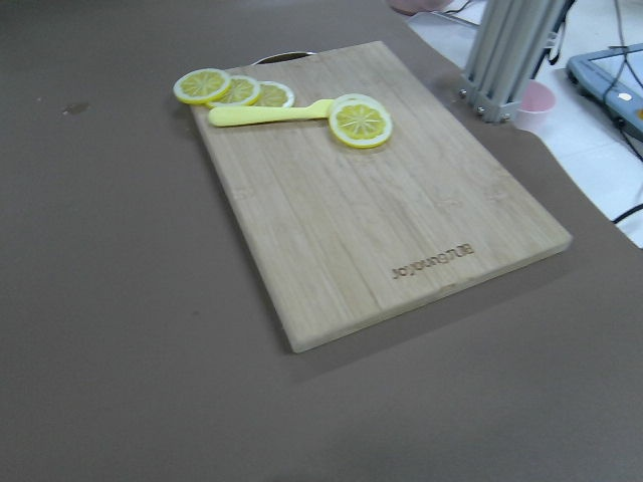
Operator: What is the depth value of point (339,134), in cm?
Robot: 42.7
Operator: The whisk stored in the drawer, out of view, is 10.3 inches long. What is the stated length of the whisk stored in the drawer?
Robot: 10.3 inches
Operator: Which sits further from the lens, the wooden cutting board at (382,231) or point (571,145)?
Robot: point (571,145)
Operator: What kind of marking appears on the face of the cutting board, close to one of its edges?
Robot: Dark brand lettering
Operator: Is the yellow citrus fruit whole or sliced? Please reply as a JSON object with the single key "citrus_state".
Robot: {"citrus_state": "sliced"}
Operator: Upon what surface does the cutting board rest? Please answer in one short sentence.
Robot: The cutting board rests on a plain, dark brownish-grey surface.
